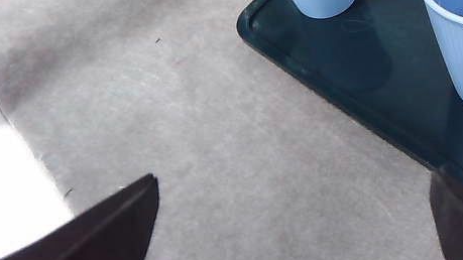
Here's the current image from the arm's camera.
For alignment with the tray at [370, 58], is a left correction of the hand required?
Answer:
no
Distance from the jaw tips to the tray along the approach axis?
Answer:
23 centimeters
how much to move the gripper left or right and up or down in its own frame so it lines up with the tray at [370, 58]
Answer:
6 centimeters right, 4 centimeters down
